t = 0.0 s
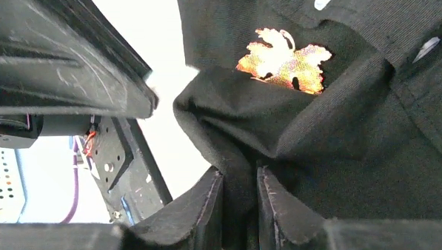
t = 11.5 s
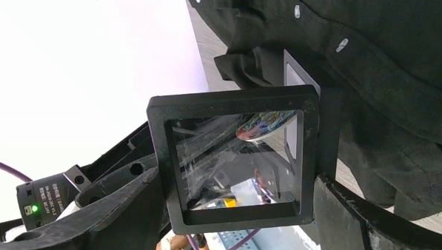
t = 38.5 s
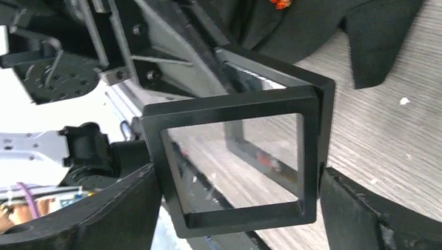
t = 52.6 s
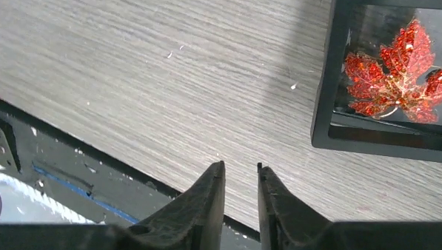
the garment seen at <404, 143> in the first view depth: 138 mm
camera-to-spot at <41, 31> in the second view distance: 687 mm
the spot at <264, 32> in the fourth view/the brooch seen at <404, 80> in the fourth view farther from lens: the spot at <264, 32> in the fourth view
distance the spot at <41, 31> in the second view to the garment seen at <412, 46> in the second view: 712 mm
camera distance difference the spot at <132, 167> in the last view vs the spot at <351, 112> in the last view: 142 mm
